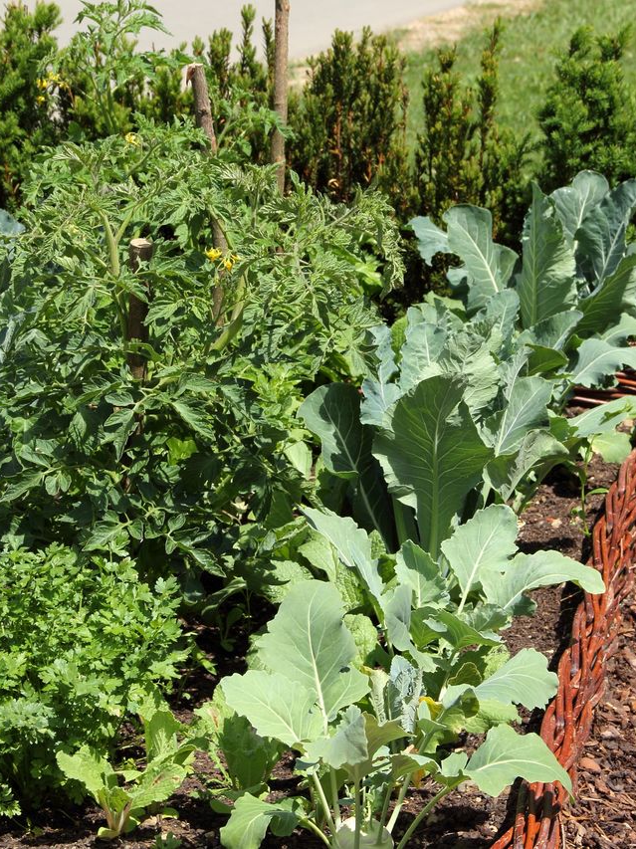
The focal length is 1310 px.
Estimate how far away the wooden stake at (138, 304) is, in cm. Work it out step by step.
Endpoints: (141, 237), (136, 379)
Actual span ≈ 35.2 cm
Apparent span = √((141 − 136)² + (379 − 237)²) = 142 px
Depth = focal length × actual span / apparent span = 1310 × 35.2 / 142 = 324.7 cm
